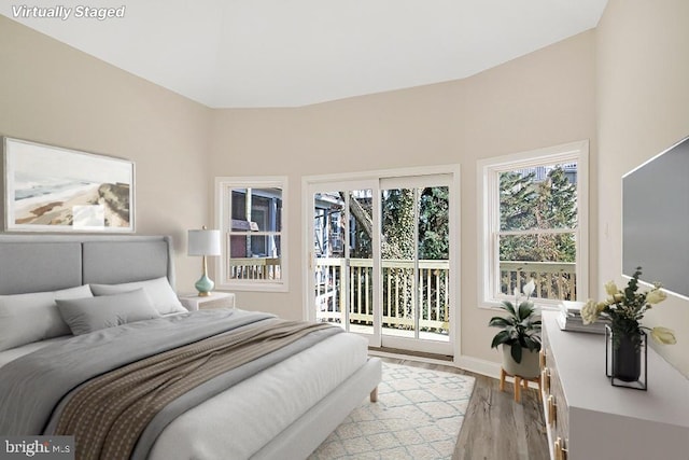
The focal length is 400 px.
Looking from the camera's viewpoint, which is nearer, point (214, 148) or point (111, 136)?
point (111, 136)

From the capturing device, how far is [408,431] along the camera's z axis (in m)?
2.59

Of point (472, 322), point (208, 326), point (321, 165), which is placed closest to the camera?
point (208, 326)

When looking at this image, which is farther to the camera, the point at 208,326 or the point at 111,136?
the point at 111,136

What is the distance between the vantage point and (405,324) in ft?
14.3

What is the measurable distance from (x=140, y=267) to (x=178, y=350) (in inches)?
75.5

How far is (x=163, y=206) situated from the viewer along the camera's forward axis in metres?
4.31

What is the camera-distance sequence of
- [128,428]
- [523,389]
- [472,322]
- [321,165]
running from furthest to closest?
[321,165]
[472,322]
[523,389]
[128,428]

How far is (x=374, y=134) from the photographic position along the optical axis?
437cm

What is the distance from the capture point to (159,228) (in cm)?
427

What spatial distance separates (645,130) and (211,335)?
279cm

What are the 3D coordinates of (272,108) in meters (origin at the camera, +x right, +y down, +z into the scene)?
(-0.87, -1.48, 4.80)

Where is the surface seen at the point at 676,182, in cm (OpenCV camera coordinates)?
(123, -17, 146)

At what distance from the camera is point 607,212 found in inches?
110

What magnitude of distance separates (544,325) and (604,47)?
2033 mm

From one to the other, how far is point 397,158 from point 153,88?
2702 mm

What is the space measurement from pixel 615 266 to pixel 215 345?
2613 millimetres

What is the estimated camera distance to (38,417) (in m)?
1.76

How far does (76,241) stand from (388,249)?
116 inches

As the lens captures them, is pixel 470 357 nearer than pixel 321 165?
Yes

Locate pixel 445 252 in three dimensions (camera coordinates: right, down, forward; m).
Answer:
(1.06, 0.24, 4.15)

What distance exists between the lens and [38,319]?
2.65m

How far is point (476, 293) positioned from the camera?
12.5ft
